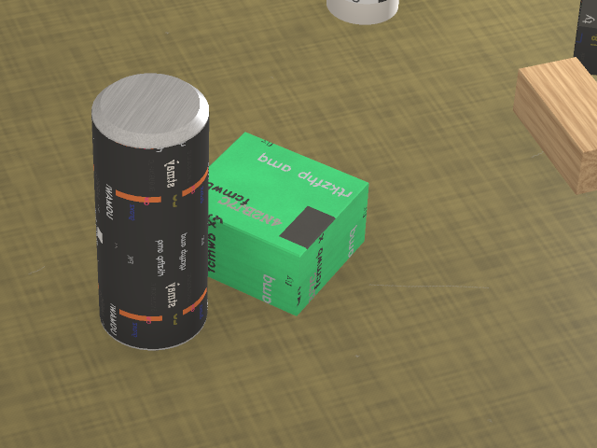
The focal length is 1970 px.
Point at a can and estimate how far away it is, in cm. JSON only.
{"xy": [151, 209], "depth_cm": 89.2}
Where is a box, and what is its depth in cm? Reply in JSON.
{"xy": [281, 222], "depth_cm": 96.9}
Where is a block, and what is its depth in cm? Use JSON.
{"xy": [562, 118], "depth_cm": 106.0}
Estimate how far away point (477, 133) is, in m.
1.095
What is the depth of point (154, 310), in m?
0.934
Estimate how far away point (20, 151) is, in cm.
106.8
